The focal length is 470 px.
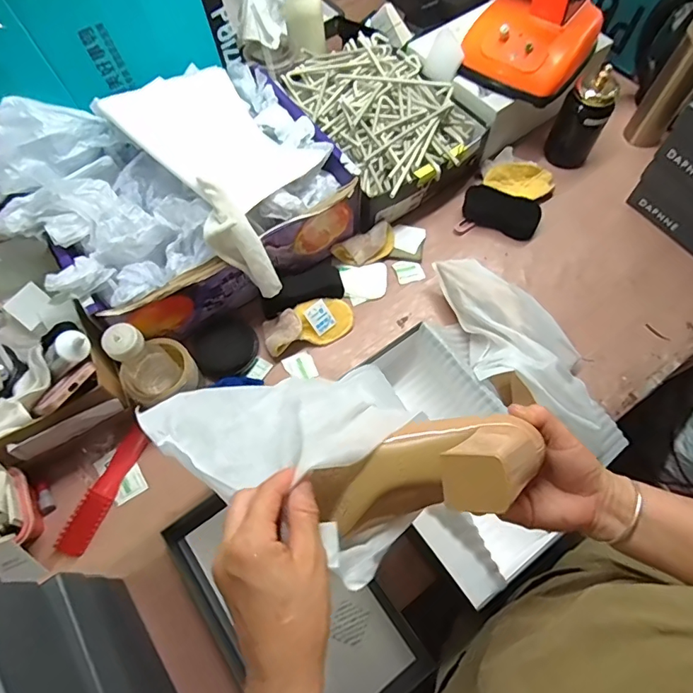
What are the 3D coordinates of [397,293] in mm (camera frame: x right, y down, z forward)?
(80, -84, 746)

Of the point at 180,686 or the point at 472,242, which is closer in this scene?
the point at 180,686

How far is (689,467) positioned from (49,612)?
94.2cm

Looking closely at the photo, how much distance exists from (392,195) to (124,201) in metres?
0.371

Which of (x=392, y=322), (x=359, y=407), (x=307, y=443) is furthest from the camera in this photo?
(x=392, y=322)

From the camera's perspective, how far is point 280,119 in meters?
0.709

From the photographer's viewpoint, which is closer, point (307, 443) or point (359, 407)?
point (307, 443)

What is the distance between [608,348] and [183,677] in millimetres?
706

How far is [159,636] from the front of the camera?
0.555m

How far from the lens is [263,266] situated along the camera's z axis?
2.035 feet

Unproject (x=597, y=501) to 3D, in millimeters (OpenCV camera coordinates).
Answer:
(209, 129, 393)

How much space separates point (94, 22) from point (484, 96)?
0.571 m

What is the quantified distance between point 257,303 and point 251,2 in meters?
0.501

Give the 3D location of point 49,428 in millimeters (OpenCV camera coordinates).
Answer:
(-366, 101, 583)

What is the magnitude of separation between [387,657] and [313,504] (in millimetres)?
339

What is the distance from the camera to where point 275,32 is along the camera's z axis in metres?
0.802

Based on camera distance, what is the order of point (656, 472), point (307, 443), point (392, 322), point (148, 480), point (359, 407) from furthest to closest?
point (656, 472)
point (392, 322)
point (148, 480)
point (359, 407)
point (307, 443)

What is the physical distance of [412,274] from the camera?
2.520 ft

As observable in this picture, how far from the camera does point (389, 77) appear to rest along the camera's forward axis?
776 mm

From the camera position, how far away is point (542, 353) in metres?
0.606

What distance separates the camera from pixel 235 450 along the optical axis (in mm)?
432

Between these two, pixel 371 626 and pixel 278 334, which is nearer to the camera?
pixel 371 626

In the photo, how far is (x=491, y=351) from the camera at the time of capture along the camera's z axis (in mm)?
630
